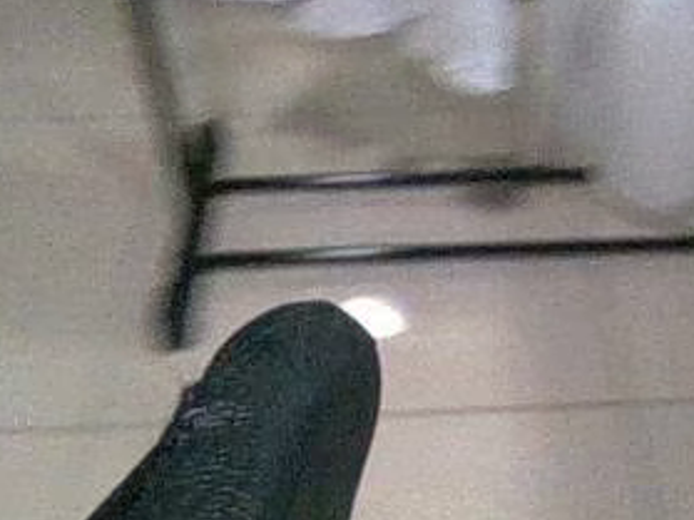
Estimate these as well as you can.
<question>Pixel (665, 493) — depth?
(A) 46.7 centimeters (B) 88.2 centimeters (C) 24.7 centimeters (D) 13.0 centimeters</question>
<answer>B</answer>
<question>At what distance from the camera does pixel (680, 113) appear?
(A) 219.2 centimeters (B) 68.5 centimeters (C) 148.7 centimeters (D) 100.9 centimeters</question>
<answer>D</answer>
<question>From the camera, how far is pixel (521, 381)?
(A) 97.5 centimeters (B) 26.9 centimeters (C) 51.2 centimeters</question>
<answer>A</answer>
<question>What's the range from the camera to pixel (150, 324)?
(A) 63.3 centimeters (B) 108.9 centimeters (C) 36.8 centimeters</question>
<answer>B</answer>
<question>Range to pixel (508, 476)?
(A) 91.0 centimeters (B) 46.4 centimeters</question>
<answer>A</answer>
